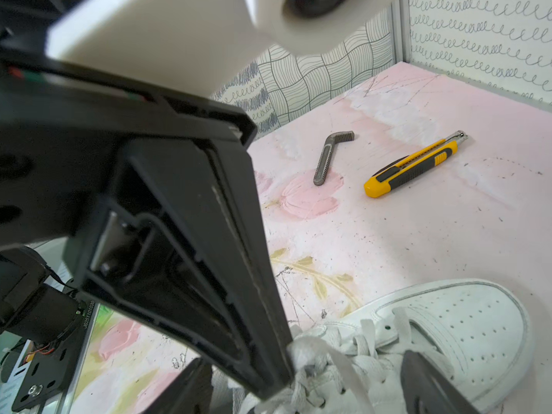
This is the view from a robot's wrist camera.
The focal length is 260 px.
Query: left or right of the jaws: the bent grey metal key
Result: right
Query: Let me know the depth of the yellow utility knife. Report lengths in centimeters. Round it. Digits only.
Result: 35
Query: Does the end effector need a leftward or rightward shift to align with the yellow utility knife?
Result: right
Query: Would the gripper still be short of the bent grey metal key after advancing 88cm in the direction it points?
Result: No.
